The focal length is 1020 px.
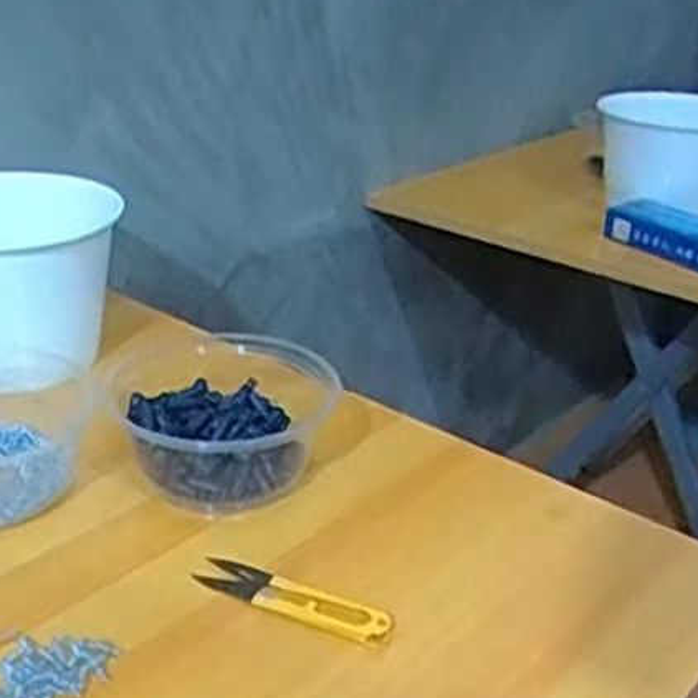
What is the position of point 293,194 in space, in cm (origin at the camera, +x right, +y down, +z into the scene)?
(-5.1, -14.2, 94.0)

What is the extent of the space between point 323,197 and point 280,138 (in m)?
0.087

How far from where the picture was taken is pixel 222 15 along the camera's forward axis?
2.656ft

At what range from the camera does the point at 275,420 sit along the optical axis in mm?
592

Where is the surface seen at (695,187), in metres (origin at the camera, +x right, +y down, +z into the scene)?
(0.307, -0.143, 0.922)

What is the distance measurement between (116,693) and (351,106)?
0.664m

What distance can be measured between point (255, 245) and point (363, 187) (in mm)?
129

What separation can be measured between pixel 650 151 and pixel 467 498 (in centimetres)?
43.5

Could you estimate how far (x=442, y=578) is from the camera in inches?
19.87

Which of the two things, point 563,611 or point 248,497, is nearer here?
point 563,611

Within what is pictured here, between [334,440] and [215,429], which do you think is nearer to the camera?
[215,429]

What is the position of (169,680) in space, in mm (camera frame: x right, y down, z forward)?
(-78, 144, 439)

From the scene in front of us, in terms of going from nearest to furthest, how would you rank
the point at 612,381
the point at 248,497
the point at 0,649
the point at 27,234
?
the point at 0,649, the point at 248,497, the point at 27,234, the point at 612,381

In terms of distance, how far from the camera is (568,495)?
22.28 inches

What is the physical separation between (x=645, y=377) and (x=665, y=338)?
4.4cm

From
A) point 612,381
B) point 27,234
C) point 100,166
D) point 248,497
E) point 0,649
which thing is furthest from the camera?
point 612,381

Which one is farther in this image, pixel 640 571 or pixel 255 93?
pixel 255 93

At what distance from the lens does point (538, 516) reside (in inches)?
21.62

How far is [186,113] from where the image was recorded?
0.824 meters

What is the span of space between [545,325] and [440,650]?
90.0 centimetres

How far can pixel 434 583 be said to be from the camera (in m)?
0.501

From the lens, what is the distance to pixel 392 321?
1.118 meters

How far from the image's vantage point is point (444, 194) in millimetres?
914
